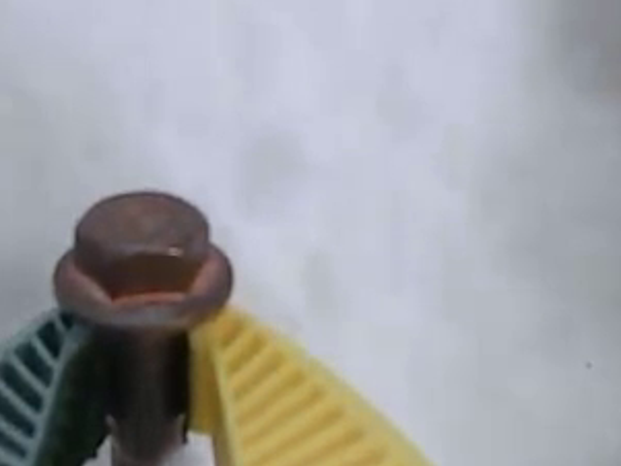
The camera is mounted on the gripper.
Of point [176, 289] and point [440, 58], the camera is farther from point [440, 58].
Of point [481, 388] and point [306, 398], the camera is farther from point [481, 388].
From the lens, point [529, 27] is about 15.3cm away.
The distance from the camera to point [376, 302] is 15.3cm.
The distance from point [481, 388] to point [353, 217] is 3.4cm.
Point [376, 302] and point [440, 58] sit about 4.0cm from each other.
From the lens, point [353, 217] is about 15.1cm away.
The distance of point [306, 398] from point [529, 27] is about 7.8cm.
